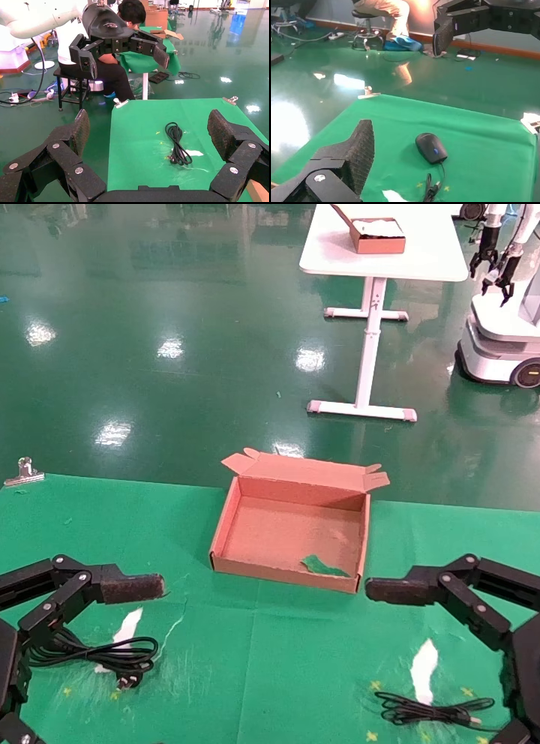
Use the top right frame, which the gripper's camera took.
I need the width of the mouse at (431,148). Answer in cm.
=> 6.0 centimetres, roughly.
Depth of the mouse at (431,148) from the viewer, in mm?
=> The depth is 743 millimetres.
